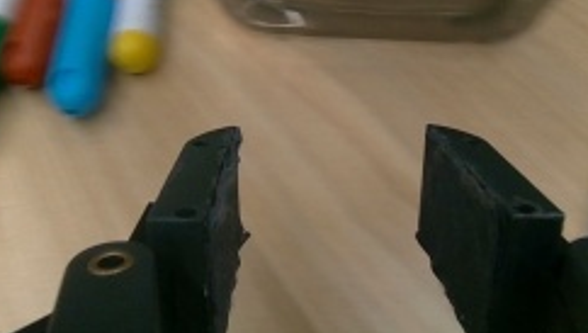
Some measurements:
### Is point (533, 40) more than 14 centimeters from where the picture was taken? Reply YES or NO.
YES

### distance camera point (419, 149)
A rough figure will do. Tell me briefly.
The image puts point (419, 149) at a depth of 17 centimeters.

### From point (436, 108), how far is point (404, 324)? A rough figure will do. Answer in a sentence.
A string stretched from point (436, 108) to point (404, 324) would measure 7 centimeters.

### Between point (13, 319) and point (382, 132), which is nearer the lens? Answer in a sentence.
Of point (382, 132) and point (13, 319), the one in front from the camera's view is point (13, 319).

